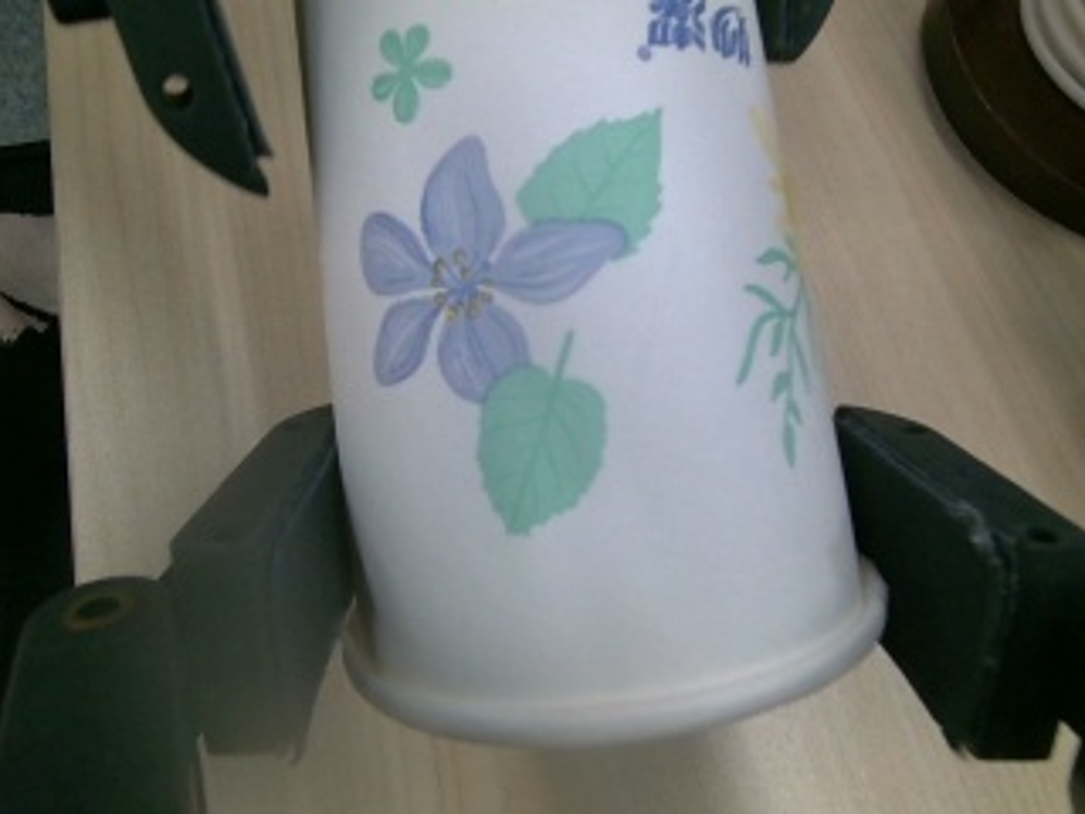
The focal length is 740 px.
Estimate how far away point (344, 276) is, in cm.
6.6
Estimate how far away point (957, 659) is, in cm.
6.4
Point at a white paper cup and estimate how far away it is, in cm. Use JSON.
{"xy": [622, 591], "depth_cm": 5.6}
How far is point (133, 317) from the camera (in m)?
0.15
